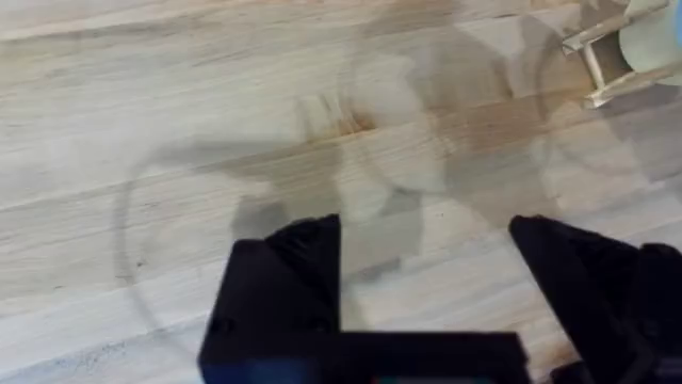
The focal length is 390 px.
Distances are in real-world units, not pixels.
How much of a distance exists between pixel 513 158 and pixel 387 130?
15.1 cm

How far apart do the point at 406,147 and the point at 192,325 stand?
276 millimetres

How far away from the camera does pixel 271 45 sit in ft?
1.232

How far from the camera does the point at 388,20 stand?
0.400m

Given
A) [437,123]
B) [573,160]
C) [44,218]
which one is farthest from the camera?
[573,160]

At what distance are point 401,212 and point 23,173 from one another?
34.8 cm

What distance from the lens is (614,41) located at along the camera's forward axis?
1.499 feet

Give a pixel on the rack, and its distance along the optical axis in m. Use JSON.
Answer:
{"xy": [613, 58], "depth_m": 0.457}

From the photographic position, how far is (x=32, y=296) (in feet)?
1.112

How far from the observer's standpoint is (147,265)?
358 millimetres

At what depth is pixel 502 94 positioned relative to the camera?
0.430 metres

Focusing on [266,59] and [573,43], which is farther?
[573,43]

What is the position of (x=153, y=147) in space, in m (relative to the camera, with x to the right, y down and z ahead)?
(-0.169, -0.044, 0.356)

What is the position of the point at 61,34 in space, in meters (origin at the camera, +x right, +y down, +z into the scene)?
(-0.241, -0.140, 0.338)

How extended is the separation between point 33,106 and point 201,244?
0.185 metres

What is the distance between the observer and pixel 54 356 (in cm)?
34.5

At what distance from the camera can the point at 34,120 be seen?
336 mm

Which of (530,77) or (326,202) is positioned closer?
(326,202)
